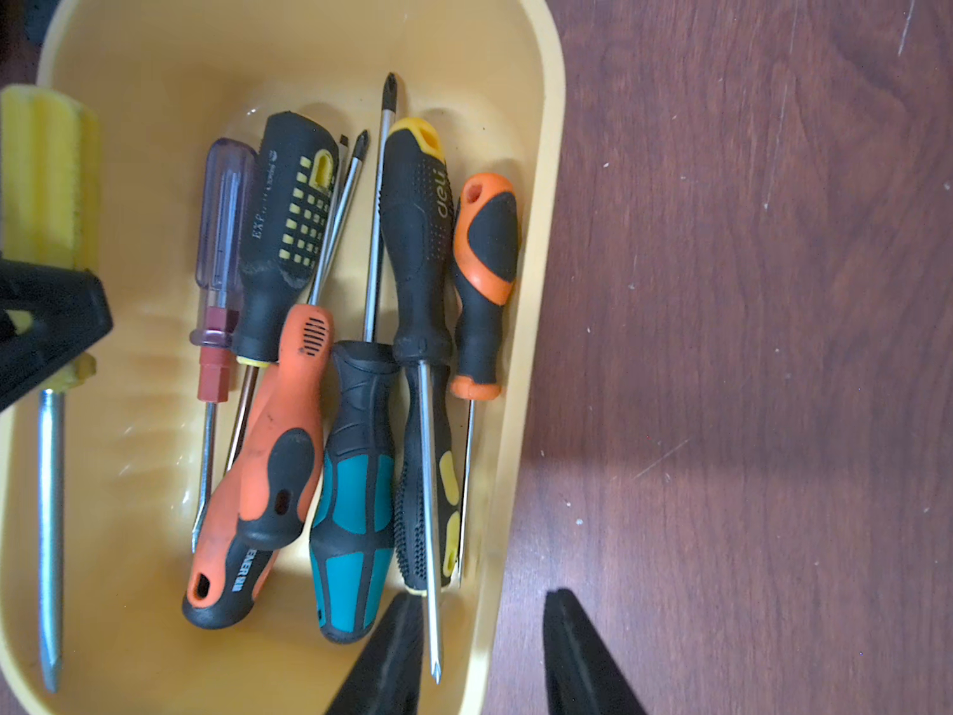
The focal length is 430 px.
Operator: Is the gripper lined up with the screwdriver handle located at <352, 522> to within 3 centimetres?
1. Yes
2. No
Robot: 2. No
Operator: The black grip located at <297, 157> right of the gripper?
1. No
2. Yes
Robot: 1. No
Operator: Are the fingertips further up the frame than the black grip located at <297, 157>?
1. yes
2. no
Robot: 2. no
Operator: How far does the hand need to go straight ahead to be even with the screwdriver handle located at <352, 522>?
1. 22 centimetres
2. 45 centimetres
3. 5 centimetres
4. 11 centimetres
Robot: 3. 5 centimetres
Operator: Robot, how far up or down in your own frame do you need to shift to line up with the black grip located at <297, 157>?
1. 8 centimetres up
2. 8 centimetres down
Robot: 1. 8 centimetres up
